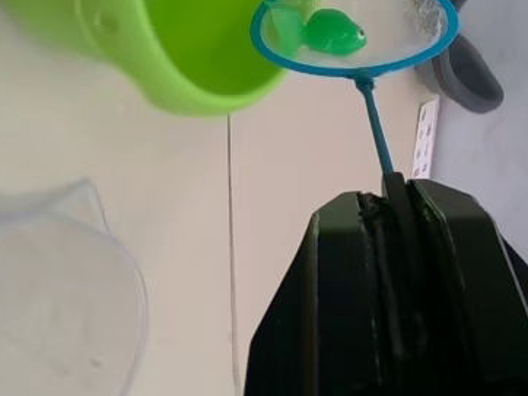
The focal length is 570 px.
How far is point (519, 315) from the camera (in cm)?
6.1
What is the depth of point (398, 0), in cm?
21.0
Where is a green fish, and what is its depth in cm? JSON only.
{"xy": [330, 34], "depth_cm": 19.5}
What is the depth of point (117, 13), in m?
0.17
